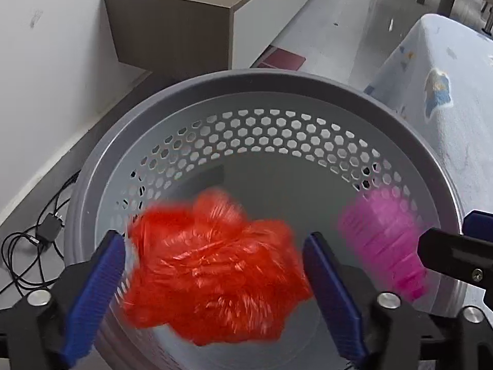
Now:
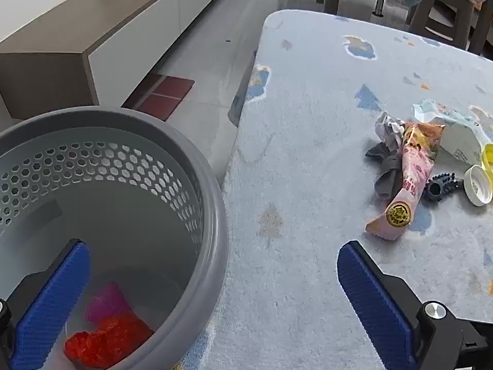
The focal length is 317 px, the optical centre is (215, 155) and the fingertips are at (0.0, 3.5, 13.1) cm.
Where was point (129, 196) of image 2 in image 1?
[309, 176]
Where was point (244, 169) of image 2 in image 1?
[456, 174]
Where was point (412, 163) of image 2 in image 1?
out of view
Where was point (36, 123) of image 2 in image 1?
[230, 79]
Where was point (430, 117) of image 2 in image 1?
out of view
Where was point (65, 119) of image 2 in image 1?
[267, 80]
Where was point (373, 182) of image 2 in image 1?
out of view
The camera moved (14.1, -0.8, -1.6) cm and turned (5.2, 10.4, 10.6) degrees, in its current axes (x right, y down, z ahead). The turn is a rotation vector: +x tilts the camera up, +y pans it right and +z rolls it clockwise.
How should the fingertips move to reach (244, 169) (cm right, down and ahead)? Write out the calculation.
Match in image 1: (456, 174)
Lens distortion: too large to triangulate
Depth by eye ≈ 26.0 cm
Right of the camera = (x - centre x) · depth / focal length = (244 - 215) · 26.0 / 317 = 2.4 cm
Down from the camera = (y - centre y) · depth / focal length = (169 - 155) · 26.0 / 317 = 1.1 cm
Offset = (right, down, depth) - fingertips = (2.4, 1.1, 26.0) - (0.0, 3.5, 13.1) = (2.4, -2.4, 12.9) cm
Is that point where the fingertips would close? no
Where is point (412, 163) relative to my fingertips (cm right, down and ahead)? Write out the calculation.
Match in image 1: out of view, so can't triangulate
Depth by eye ≈ 21.7 cm
Right of the camera ≈ 15.7 cm
Down from the camera ≈ 0.7 cm
Offset = (right, down, depth) - fingertips = (15.7, 0.7, 21.7) - (0.0, 3.5, 13.1) = (15.7, -2.8, 8.6) cm
Is that point where the fingertips would close? no
